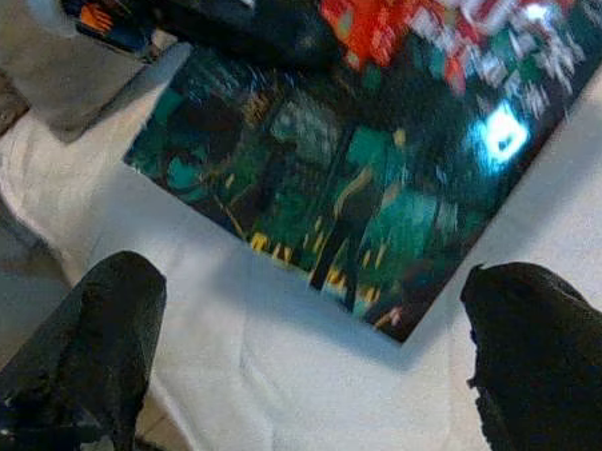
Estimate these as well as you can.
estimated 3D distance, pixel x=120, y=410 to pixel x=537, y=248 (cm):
23.5
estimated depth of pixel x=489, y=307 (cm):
9.6
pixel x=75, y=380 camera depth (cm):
6.4
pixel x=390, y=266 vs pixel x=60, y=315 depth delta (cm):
15.0
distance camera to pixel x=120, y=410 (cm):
7.2
